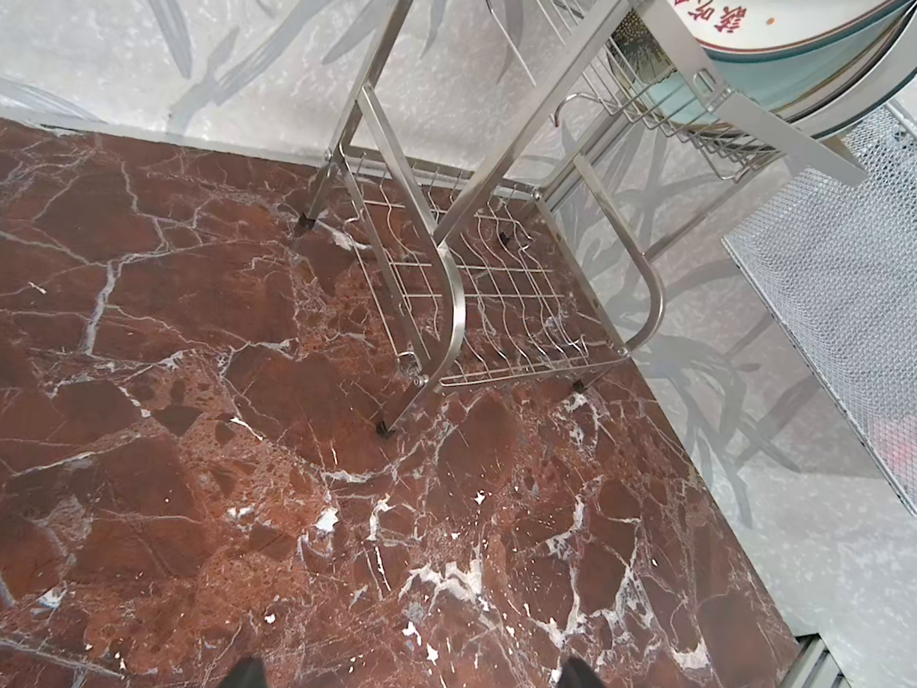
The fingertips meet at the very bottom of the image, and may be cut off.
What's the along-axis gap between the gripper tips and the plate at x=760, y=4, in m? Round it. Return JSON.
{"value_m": 0.30}
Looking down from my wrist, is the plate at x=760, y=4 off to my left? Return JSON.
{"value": false}
